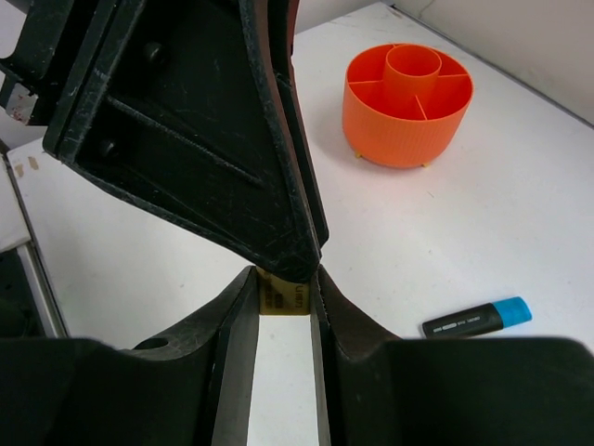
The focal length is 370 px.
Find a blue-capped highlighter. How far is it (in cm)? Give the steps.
Pixel: (487, 318)
Opposite edges: (424, 334), (527, 308)
Apparent size = √((527 − 424)² + (334 − 308)²) = 106 px
Physical size ≈ 10.6 cm
Depth = focal length × physical size / apparent size = 370 × 10.6 / 106 = 37.0 cm
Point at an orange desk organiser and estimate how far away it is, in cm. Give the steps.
Pixel: (406, 92)
Opposite edges: (399, 167), (414, 45)
Apparent size = √((414 − 399)² + (167 − 45)²) = 123 px
Physical size ≈ 14.1 cm
Depth = focal length × physical size / apparent size = 370 × 14.1 / 123 = 42.4 cm
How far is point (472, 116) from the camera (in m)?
0.529
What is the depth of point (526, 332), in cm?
35.9
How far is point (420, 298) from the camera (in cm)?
38.0
